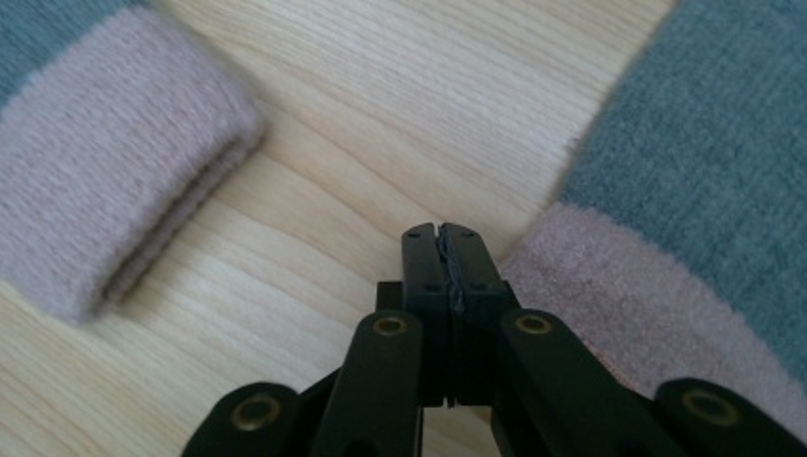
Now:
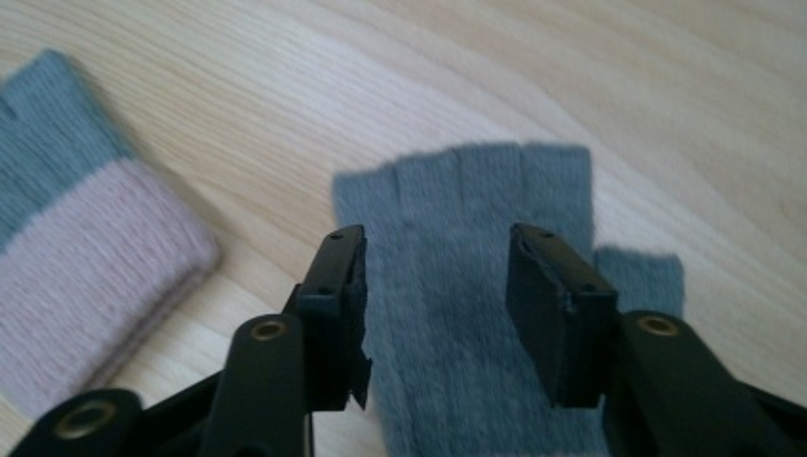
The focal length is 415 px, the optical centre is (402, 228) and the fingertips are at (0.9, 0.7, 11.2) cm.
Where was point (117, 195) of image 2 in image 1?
[134, 47]
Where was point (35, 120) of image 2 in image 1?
out of view
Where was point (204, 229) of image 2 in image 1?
[245, 92]
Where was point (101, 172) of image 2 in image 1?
[111, 20]
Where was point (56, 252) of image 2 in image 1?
[63, 116]
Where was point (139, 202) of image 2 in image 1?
[163, 56]
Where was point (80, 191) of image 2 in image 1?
[87, 43]
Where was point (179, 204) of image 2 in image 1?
[213, 61]
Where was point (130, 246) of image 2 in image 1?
[156, 108]
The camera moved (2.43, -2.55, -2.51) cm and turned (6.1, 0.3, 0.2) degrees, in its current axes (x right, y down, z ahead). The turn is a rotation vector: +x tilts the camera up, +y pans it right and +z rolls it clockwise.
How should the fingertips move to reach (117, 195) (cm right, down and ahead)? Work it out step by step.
In image 1: (134, 47)
Lens distortion: small
Corrected for the turn = (134, 47) rotated by (-6.1, -0.3, -0.2) degrees = (141, 98)
Parallax in y = 98 - 195 = -97 px
Pixels from centre = 98 - 228 = -130 px
Depth = (focal length * move down - pixels from centre * move ahead) / parallax = (415 * (-2.55) - (-130) * (-2.51)) / (-97) = (-1058.25 - 326.3) / (-97) = -1384.55 / (-97) = 14.3 cm
Right of the camera = (x - centre x) * depth / focal length = (117 - 402) * 14.3 / 415 = -9.8 cm
Down from the camera = (y - centre y) * depth / focal length = (195 - 228) * 14.3 / 415 = -1.1 cm
From the fingertips = (right, down, depth) - fingertips = (-9.8, -1.1, 14.3) - (0.9, 0.7, 11.2) = (-10.7, -1.8, 3.1) cm
Would the fingertips close on that exact spot? no
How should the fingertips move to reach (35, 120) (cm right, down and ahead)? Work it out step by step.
In image 1: out of view, so can't triangulate
Depth by eye ≈ 15.6 cm
Right of the camera ≈ -14.0 cm
Down from the camera ≈ -4.1 cm
From the fingertips = (right, down, depth) - fingertips = (-14.0, -4.1, 15.6) - (0.9, 0.7, 11.2) = (-14.9, -4.8, 4.4) cm
Would the fingertips close on that exact spot? no
